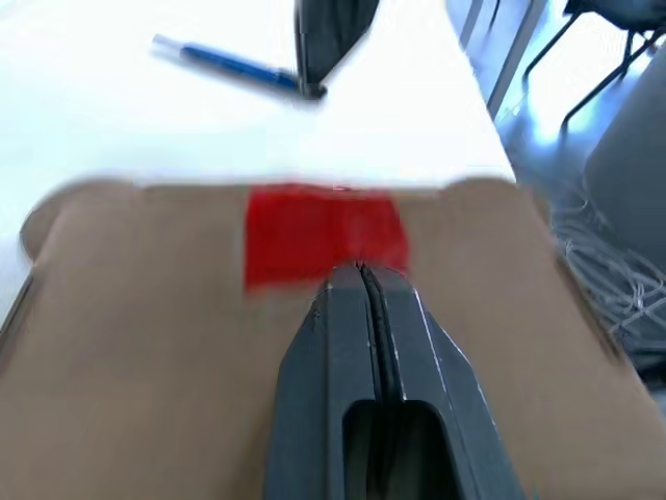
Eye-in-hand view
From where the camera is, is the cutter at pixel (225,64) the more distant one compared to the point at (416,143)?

Yes.

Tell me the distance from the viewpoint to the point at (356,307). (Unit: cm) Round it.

Roughly 7 cm.

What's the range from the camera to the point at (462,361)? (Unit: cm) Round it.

Roughly 6 cm.

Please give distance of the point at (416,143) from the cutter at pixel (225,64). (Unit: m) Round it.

Roughly 0.17 m.

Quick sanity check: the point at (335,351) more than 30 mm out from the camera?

Yes.

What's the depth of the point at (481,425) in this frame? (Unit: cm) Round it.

Roughly 6 cm.

